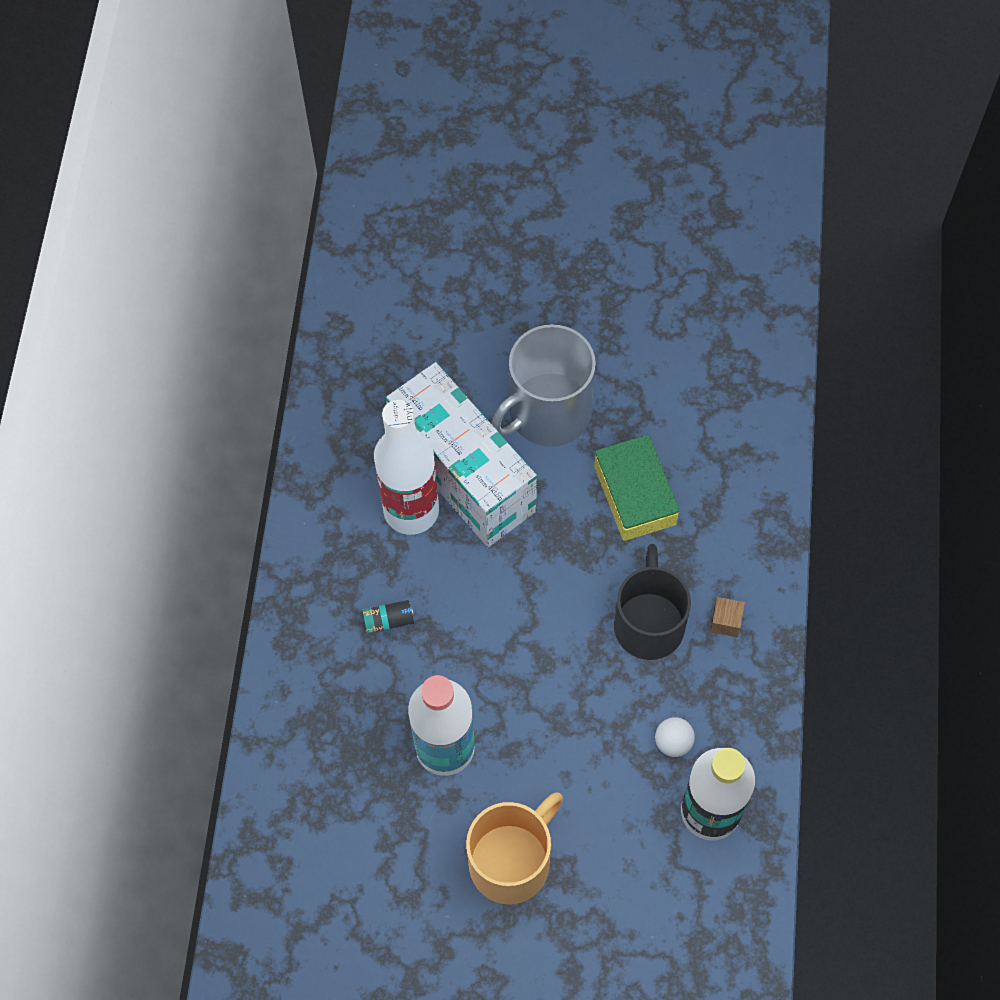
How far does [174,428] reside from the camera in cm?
218.7

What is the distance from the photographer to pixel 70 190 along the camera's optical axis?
5.611ft

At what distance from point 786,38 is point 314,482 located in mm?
802

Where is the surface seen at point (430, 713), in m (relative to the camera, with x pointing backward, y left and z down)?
(-1.736, 0.065, 0.200)

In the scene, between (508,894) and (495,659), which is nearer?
(508,894)

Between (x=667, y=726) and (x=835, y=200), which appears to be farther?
(x=835, y=200)

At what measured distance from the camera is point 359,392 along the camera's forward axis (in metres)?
2.052

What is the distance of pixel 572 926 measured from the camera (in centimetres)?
181.4

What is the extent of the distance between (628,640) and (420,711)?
261 mm

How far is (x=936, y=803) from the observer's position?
2.612 meters

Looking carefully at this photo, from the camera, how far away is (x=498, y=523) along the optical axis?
1938 millimetres

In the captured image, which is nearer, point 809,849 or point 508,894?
point 508,894

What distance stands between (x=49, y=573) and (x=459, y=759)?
438mm

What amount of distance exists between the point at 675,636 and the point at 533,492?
0.213 m

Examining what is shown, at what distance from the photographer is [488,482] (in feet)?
6.231

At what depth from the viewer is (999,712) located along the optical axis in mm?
2279

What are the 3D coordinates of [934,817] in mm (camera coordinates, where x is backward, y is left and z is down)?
(-2604, -611, 447)
